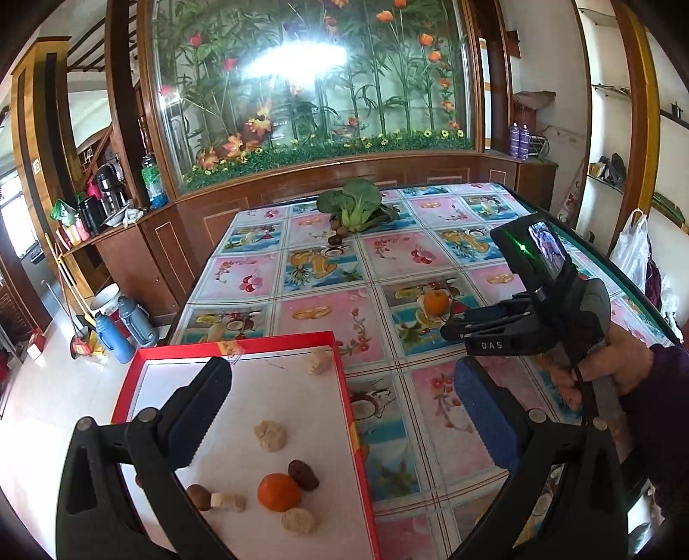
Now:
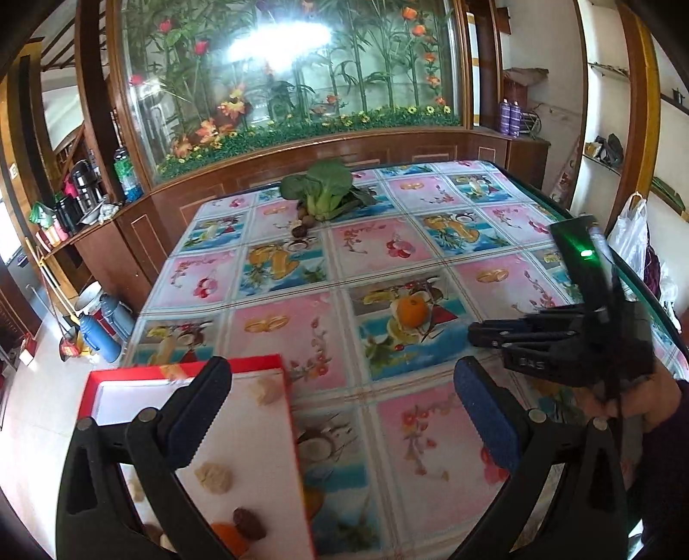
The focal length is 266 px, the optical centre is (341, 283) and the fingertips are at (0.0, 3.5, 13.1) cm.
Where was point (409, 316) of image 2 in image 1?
[433, 307]
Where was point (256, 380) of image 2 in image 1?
[308, 354]
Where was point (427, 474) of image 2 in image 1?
[455, 427]
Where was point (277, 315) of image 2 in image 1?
[321, 306]
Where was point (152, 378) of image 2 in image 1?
[206, 355]
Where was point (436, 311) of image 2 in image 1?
[454, 304]
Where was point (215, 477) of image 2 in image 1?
[272, 434]
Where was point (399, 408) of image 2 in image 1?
[428, 375]
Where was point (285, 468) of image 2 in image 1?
[336, 424]
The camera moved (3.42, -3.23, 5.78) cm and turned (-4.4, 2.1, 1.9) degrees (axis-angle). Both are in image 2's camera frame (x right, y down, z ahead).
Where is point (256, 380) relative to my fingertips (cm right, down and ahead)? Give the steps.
Same point in image 1: (308, 354)
Lens distortion: too large to triangulate
Depth by eye ~ 22.2 cm
Right of the camera ~ -7.8 cm
Down from the camera ~ 8.8 cm
From the fingertips = (right, down, depth) - fingertips = (-7.8, 8.8, 22.2) - (0.0, 3.5, 13.1) = (-7.8, 5.3, 9.1) cm
Would the fingertips close on that exact spot? no
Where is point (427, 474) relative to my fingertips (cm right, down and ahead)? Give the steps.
Same point in image 1: (455, 427)
Lens distortion: too large to triangulate
Depth by eye ~ 15.2 cm
Right of the camera ~ 6.4 cm
Down from the camera ~ 14.2 cm
From the fingertips = (right, down, depth) - fingertips = (6.4, 14.2, 15.2) - (0.0, 3.5, 13.1) = (6.4, 10.7, 2.1) cm
Would the fingertips close on that exact spot? no
